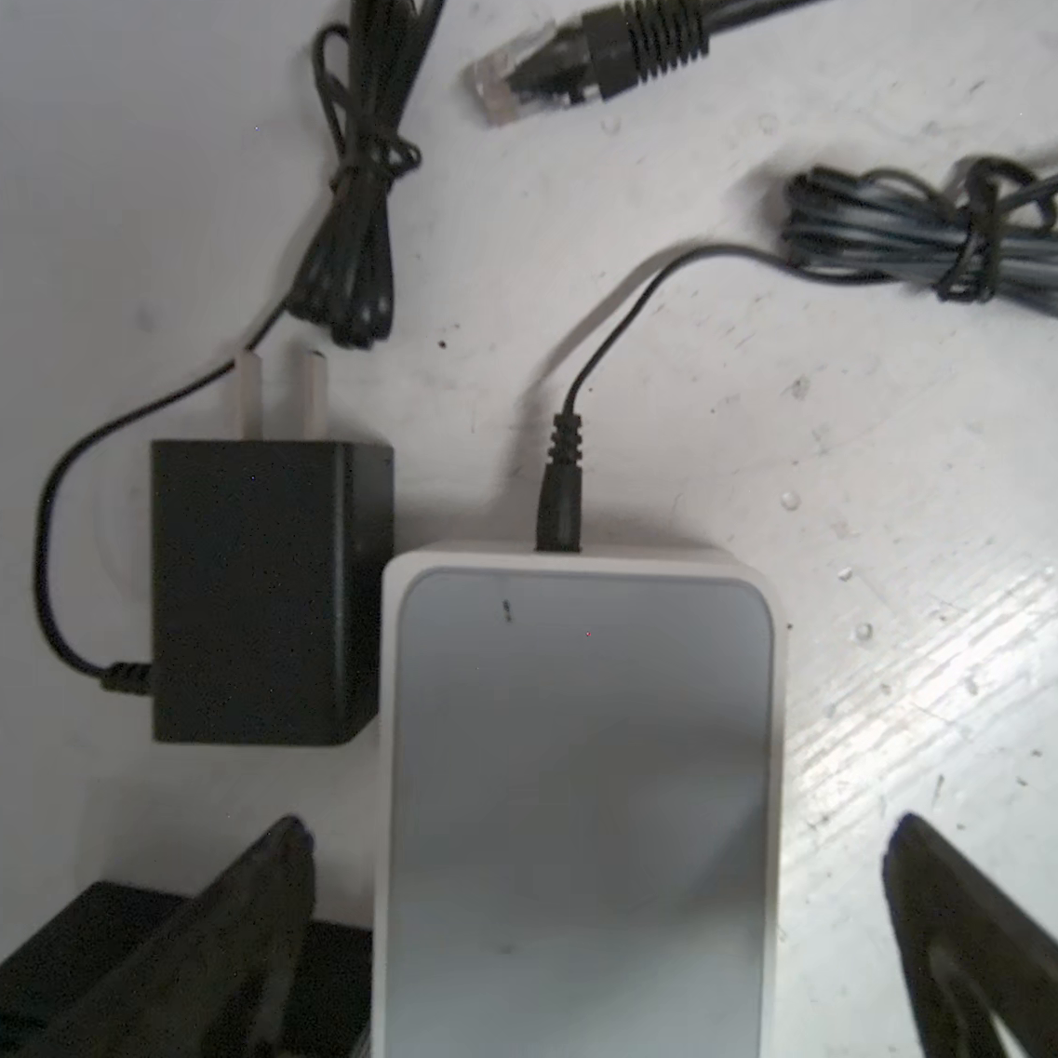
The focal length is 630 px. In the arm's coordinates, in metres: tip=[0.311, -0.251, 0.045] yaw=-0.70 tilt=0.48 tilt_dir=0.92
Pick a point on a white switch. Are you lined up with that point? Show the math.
White switch: pixel (576, 763)
Going straight down, the gripper lands at: (590, 803)
Gap right in the image ≈ -0.003 m
Gap up in the image ≈ 0.007 m
Image right, in the arm's axes = (cos(yaw), sin(yaw)) = (cos(-0.70), sin(-0.70)) = (0.765, -0.644)
Image up, in the arm's axes = (-sin(yaw), cos(yaw)) = (0.644, 0.765)
Move = gap right × image right + gap up × image up = -0.003 × (0.765, -0.644) + 0.007 × (0.644, 0.765) = (0.002, 0.007) m
New position = tip + move = (0.311, -0.251) + (0.002, 0.007) = (0.313, -0.244) m
Distance to move = √(0.002² + 0.007²) = 0.007 m
Lined up (within 0.02 m)? 0.007 < 0.02, so yes
